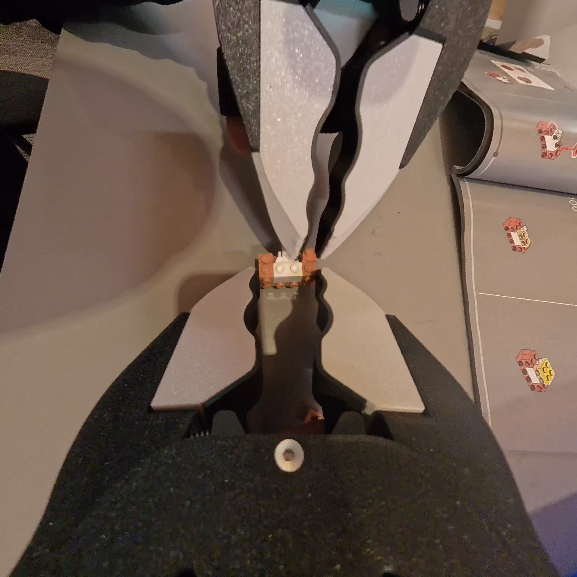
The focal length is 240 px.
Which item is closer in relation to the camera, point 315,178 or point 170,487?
point 170,487

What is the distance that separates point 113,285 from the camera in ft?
0.464

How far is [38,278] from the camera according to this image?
137 millimetres

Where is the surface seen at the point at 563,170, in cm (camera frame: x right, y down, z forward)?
(19.1, -8.2, 16.8)

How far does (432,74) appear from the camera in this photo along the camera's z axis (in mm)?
90

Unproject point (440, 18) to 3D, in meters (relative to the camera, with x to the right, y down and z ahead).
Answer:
(0.051, -0.090, 0.081)

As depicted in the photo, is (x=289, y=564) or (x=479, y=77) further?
(x=479, y=77)

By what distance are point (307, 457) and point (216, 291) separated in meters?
0.074

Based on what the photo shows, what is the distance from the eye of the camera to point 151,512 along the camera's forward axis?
42mm

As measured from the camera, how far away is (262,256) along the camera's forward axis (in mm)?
134

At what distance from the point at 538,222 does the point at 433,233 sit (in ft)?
0.273

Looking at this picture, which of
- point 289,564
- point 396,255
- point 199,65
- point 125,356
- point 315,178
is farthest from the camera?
point 199,65

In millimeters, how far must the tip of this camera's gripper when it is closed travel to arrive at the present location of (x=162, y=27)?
230

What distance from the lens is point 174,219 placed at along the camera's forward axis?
15.6 cm

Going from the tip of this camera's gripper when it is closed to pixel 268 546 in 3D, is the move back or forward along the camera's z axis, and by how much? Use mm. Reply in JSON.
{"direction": "back", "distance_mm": 105}

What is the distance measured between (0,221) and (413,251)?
263 mm

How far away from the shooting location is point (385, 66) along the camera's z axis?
3.37 inches

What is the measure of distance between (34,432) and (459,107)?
0.371 m

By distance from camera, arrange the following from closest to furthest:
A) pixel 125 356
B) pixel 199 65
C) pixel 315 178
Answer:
pixel 315 178, pixel 125 356, pixel 199 65

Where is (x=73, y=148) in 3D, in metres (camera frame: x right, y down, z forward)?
(-0.142, -0.092, 0.160)

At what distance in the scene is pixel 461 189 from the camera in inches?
7.09

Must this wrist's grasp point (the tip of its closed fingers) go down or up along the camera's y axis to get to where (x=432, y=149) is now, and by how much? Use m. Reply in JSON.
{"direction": "up", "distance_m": 0.104}

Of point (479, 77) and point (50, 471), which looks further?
point (479, 77)

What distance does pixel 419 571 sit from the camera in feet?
0.121

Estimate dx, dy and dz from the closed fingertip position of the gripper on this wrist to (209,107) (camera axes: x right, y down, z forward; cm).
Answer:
(-5.9, -12.6, 3.7)

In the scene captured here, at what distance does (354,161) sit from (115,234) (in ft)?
0.472

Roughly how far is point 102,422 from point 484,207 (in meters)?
0.244
